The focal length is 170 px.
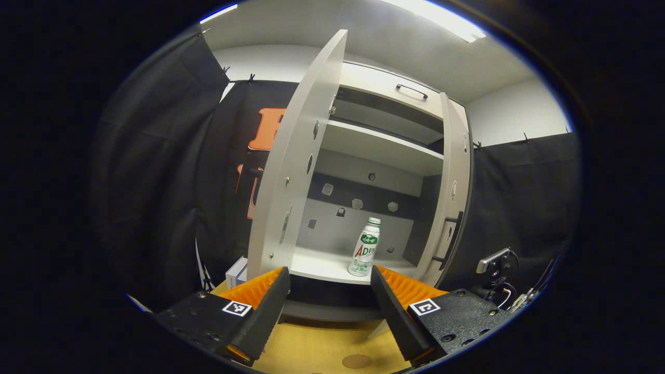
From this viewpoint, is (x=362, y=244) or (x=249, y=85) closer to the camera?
(x=362, y=244)

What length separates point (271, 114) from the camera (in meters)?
0.807

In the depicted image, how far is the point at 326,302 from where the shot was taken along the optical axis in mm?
465

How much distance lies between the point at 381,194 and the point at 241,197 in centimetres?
69.7

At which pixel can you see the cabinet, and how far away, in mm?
[384,151], 512 mm

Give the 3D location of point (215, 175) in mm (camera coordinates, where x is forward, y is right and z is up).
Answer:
(762, -645, 91)

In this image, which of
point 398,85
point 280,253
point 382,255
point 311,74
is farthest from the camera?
point 382,255

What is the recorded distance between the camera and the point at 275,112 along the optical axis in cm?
81.0

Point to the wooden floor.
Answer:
(322,350)

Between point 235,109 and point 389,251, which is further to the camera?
point 235,109

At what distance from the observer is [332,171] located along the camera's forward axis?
659 millimetres

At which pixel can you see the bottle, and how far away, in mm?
(364, 246), 414 mm

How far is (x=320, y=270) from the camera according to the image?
0.419m

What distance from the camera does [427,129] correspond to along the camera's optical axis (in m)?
0.524

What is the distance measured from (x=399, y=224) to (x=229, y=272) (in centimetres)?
67.6

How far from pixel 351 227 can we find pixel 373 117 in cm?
50.6

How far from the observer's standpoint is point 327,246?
644 mm

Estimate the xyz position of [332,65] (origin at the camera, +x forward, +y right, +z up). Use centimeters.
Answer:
(20.2, 0.2, 23.3)

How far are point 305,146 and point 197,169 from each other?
0.862 m

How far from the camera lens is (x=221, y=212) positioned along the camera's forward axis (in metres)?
0.775
